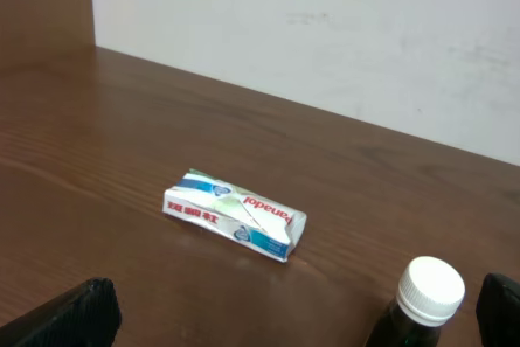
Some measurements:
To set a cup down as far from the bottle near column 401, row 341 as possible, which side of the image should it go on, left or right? left
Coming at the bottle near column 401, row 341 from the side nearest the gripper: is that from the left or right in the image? left
